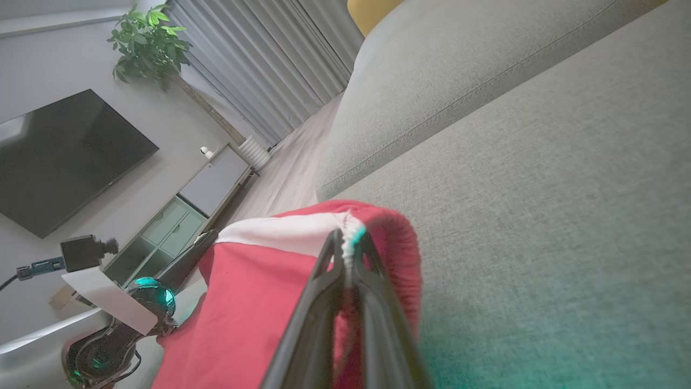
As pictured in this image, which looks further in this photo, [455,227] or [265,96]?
[265,96]

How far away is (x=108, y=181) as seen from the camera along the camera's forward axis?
2.051 m

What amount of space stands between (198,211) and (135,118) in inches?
47.60

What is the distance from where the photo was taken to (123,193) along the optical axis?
2.168m

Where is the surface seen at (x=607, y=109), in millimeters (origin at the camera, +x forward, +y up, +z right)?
(136, 57, 140)

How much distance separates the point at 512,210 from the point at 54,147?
2.841 metres

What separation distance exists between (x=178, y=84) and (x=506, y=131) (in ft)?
11.793

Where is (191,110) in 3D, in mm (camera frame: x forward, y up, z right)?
(3087, 1240, -1810)

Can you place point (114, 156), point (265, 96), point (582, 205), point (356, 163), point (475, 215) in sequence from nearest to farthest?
point (582, 205) < point (475, 215) < point (356, 163) < point (114, 156) < point (265, 96)

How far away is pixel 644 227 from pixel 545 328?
1.99 inches

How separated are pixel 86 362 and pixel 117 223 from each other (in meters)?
2.403

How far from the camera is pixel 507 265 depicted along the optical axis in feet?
0.366

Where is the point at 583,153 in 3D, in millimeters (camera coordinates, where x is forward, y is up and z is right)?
(126, 31, 116)

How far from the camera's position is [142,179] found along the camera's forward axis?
2.340 metres

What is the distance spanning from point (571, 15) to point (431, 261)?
39.4 cm

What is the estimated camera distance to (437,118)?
0.381 metres

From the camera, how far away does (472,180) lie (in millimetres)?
163

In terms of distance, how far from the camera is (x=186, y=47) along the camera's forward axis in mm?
2656

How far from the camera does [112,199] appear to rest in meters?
2.084

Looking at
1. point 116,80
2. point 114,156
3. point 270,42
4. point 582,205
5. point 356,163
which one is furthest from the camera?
point 270,42

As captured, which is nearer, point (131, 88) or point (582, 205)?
point (582, 205)

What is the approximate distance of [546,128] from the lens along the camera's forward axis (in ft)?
0.513

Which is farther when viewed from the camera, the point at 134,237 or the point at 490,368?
the point at 134,237
